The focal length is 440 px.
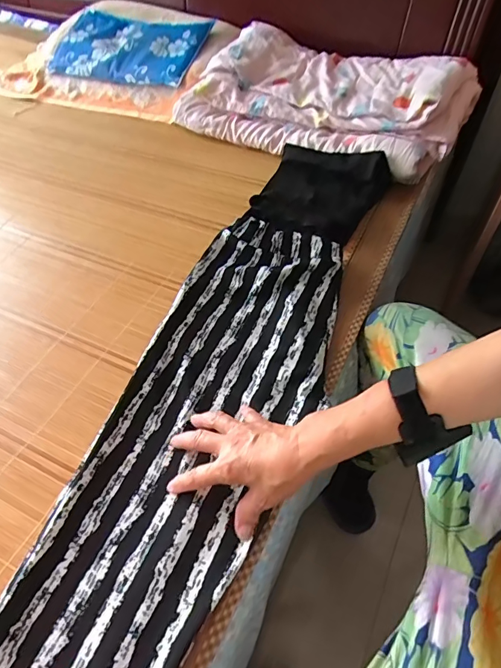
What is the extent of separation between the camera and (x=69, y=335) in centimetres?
62.6

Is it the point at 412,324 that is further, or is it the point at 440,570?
the point at 412,324

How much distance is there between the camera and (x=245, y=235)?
665 mm

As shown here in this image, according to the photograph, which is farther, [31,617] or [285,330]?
[285,330]

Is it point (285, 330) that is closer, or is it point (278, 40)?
point (285, 330)

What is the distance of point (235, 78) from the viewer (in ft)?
2.880

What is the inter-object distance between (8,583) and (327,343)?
0.445 meters

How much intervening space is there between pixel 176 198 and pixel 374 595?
3.838 ft

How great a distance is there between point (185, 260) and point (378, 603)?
1.117 m

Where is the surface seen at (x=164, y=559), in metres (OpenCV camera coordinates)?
(-0.085, 0.223, 0.437)

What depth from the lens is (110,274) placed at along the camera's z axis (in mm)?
703

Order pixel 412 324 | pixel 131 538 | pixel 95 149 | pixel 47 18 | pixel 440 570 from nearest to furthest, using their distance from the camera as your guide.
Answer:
1. pixel 440 570
2. pixel 131 538
3. pixel 412 324
4. pixel 95 149
5. pixel 47 18

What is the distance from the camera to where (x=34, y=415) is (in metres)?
0.553

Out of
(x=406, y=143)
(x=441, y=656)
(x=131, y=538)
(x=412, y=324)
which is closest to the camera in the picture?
(x=441, y=656)

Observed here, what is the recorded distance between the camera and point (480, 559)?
399 millimetres

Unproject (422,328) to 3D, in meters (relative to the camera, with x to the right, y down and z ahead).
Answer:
(0.221, -0.007, 0.570)

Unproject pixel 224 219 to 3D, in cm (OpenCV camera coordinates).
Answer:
(-4.5, -19.9, 76.9)

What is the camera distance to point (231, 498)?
0.482 m

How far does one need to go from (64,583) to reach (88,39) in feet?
3.867

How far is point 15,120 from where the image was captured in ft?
3.359

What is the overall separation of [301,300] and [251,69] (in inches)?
23.21

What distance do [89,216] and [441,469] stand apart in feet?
2.286

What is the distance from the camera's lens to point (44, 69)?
3.593 feet
